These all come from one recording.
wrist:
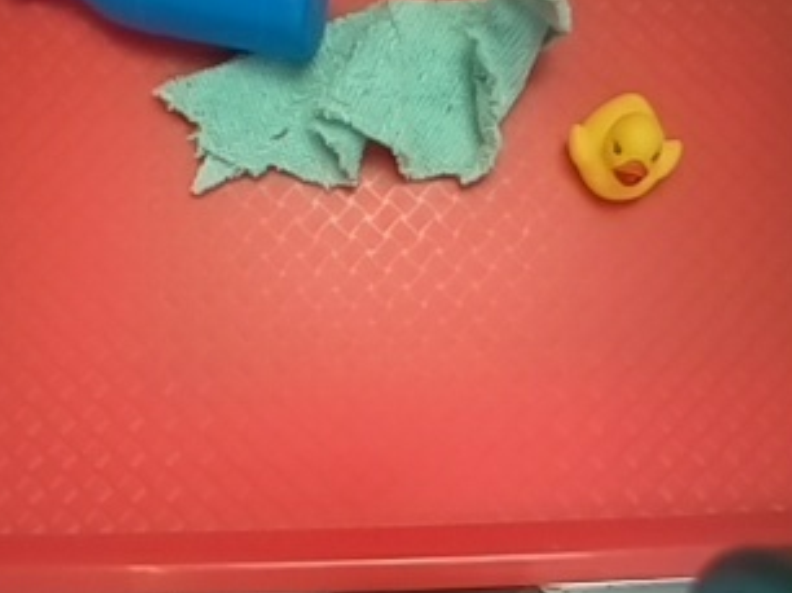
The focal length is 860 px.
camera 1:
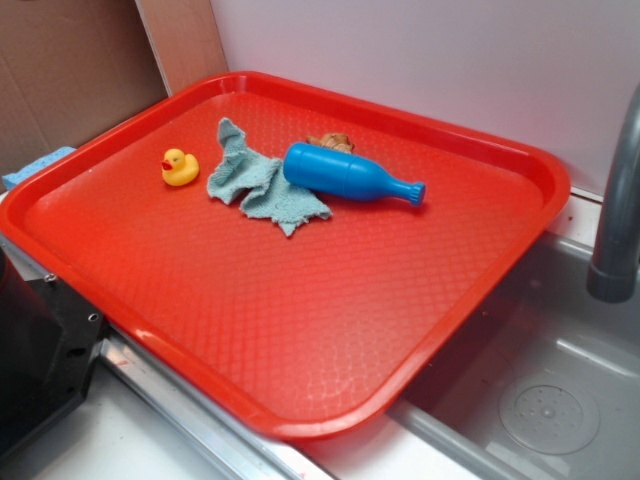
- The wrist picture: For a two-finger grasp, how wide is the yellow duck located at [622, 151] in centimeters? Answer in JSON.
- {"result_cm": 3.1}
